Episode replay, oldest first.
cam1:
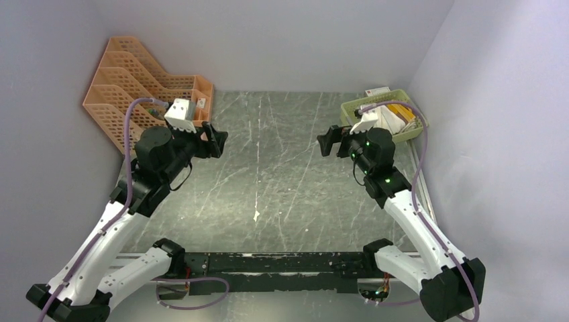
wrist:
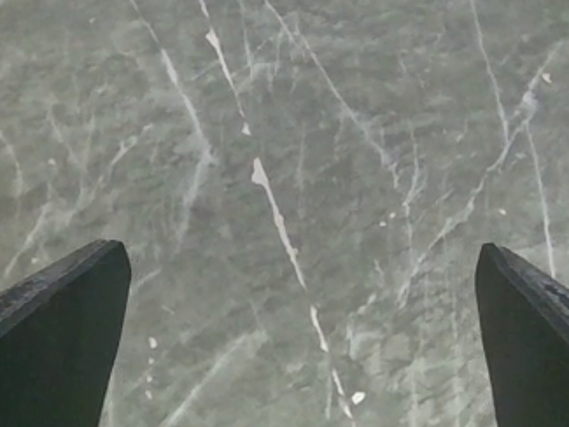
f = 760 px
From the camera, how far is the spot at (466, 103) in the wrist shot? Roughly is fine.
58 cm.
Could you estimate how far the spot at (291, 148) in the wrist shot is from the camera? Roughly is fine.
54 cm.
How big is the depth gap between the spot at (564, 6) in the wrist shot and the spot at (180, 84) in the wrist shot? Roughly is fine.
10 cm.
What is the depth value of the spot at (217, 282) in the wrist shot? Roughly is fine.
49 cm.
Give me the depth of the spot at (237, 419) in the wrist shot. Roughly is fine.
45 cm.
